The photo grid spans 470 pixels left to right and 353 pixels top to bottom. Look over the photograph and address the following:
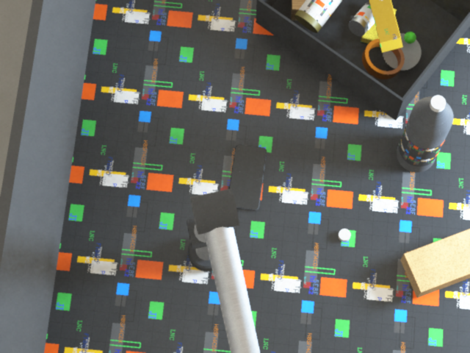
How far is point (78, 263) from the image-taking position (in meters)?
2.677

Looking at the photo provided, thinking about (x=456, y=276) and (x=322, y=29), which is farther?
(x=322, y=29)

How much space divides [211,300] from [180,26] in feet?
2.140

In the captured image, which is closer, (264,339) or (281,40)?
(264,339)

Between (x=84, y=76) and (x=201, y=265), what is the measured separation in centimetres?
52.9

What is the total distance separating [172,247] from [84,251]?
193 mm

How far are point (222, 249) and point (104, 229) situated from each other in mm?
777

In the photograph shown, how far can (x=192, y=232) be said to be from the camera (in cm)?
248.2

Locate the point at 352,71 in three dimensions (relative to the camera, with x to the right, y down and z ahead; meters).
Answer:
(0.261, -0.232, 2.721)

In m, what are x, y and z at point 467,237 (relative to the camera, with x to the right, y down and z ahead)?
(0.500, 0.130, 2.642)

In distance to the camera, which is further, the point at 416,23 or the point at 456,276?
the point at 416,23

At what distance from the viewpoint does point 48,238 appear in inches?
100.11

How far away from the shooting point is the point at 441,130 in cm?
251.9

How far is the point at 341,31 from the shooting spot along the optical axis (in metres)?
2.851

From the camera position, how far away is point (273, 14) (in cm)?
275.4

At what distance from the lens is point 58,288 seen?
104.71 inches

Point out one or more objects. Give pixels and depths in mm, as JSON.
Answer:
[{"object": "phone", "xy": [247, 176], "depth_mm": 2733}]

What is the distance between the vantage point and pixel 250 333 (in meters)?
2.028
